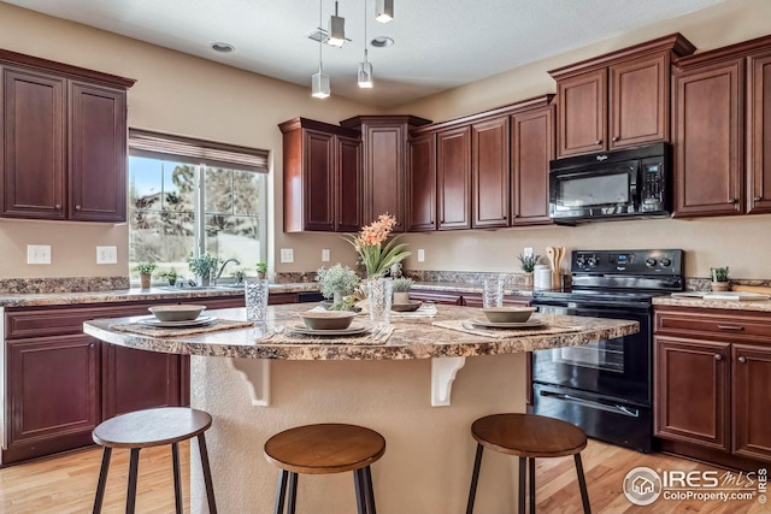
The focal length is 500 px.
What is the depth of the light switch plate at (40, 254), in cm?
323.3
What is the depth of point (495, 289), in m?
1.82
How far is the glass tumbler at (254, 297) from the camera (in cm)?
170.6
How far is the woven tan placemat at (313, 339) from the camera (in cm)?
136.8
